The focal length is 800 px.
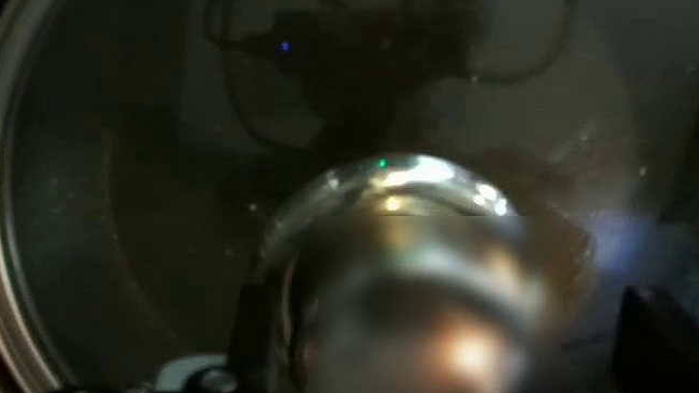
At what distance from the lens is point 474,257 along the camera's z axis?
15.3 centimetres

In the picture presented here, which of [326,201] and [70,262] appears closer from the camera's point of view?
[326,201]

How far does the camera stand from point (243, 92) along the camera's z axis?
190 millimetres

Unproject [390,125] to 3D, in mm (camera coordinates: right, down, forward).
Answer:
(10, -18, 202)

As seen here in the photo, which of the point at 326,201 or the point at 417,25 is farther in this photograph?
the point at 417,25

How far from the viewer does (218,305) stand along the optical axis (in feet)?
0.678

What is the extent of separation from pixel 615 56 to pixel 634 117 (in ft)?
0.052

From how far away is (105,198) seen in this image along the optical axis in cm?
19.0

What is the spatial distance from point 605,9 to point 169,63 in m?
0.097

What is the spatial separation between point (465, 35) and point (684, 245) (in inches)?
2.94

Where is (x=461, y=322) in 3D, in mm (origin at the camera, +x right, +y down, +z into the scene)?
(20, 23, 147)

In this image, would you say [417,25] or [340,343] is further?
[417,25]

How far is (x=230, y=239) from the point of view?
205mm

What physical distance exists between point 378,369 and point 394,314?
11mm

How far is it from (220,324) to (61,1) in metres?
0.090

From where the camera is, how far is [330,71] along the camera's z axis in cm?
19.3

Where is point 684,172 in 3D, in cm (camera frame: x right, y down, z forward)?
(7.9, -0.5, 19.5)

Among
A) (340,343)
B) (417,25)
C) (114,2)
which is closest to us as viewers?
(340,343)

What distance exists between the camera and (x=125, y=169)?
188 mm

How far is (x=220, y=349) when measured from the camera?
8.22 inches

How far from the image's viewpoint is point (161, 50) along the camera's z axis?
176mm

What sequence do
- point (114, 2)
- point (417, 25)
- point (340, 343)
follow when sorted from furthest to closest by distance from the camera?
point (417, 25) → point (114, 2) → point (340, 343)

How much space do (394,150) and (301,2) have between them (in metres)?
0.047
